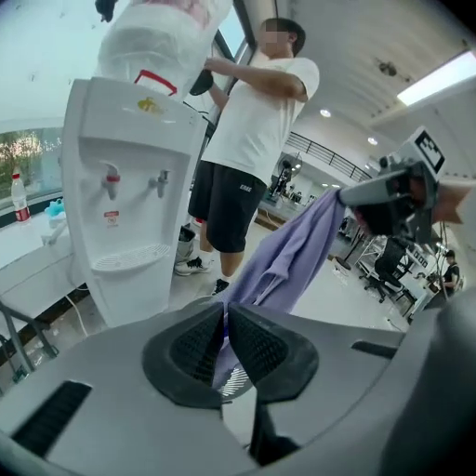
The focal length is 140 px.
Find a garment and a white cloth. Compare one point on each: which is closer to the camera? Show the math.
Garment: at (227, 195), depth ≈ 54.0 cm
White cloth: at (256, 121), depth ≈ 43.8 cm
Comparison: 43.8 < 54.0
Answer: white cloth
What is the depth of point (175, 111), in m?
0.222
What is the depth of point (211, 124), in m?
1.285
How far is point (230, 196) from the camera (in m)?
0.538
